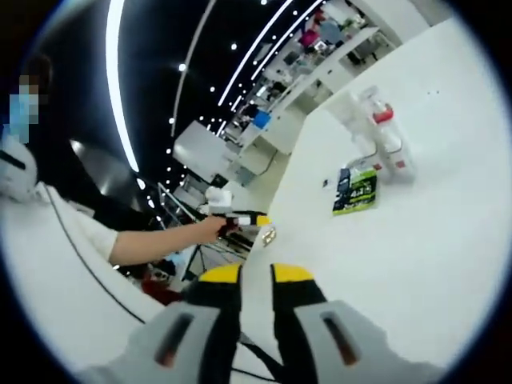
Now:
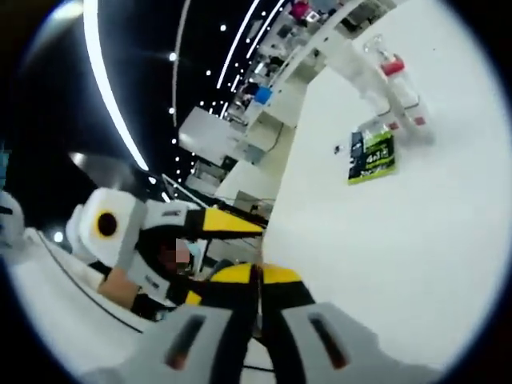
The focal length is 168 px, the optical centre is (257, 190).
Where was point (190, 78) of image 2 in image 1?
[194, 91]
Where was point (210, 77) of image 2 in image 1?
[213, 93]
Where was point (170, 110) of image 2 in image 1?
[170, 120]
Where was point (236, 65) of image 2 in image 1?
[240, 85]
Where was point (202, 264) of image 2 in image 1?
[184, 273]
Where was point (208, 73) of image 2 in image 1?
[212, 89]
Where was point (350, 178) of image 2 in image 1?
[334, 210]
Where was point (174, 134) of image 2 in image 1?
[169, 143]
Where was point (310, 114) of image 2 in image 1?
[304, 145]
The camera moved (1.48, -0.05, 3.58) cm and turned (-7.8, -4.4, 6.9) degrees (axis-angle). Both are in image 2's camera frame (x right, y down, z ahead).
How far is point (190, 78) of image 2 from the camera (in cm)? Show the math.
Match in image 1: (194, 91)
Lens distortion: too large to triangulate
Estimated depth ≈ 325.9 cm
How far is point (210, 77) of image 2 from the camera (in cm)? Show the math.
Match in image 1: (213, 93)
Lens distortion: too large to triangulate
Estimated depth ≈ 411.5 cm
